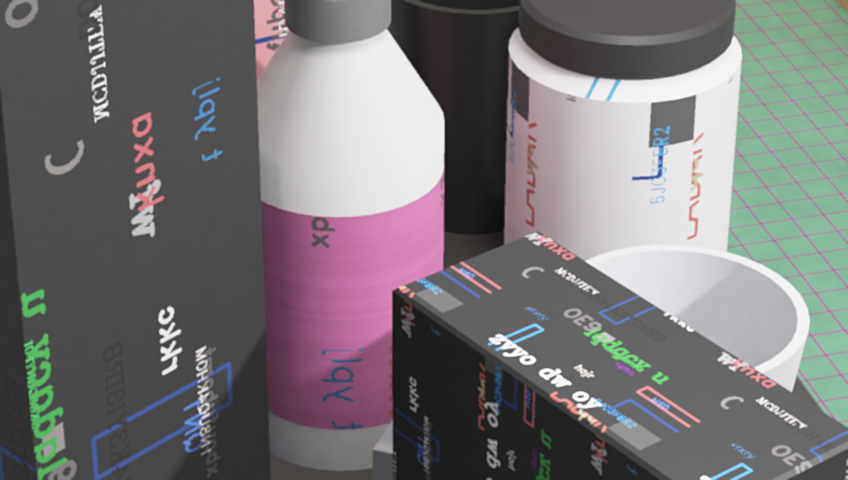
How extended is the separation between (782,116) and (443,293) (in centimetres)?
215.6

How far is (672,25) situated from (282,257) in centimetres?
14.5

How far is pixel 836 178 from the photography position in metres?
2.485

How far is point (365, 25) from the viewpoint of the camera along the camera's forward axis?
688 mm

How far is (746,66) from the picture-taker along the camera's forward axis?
2696 mm

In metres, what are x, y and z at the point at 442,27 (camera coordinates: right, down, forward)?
(0.006, -0.069, 0.814)

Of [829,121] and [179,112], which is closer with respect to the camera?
[179,112]

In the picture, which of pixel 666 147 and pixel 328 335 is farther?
pixel 666 147

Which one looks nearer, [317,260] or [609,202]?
[317,260]

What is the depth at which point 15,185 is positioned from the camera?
428 mm

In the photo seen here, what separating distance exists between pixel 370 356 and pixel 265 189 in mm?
60

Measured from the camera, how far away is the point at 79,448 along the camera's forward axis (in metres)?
0.465

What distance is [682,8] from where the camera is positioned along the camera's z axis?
2.534 ft

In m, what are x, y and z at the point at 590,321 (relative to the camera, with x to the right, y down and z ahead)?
(0.031, 0.015, 0.470)

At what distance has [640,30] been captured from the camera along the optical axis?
2.490 ft

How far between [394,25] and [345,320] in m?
0.147

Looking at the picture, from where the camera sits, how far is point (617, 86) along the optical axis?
0.763 meters

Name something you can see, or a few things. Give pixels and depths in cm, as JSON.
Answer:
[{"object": "jar", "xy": [622, 123], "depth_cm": 76.5}]
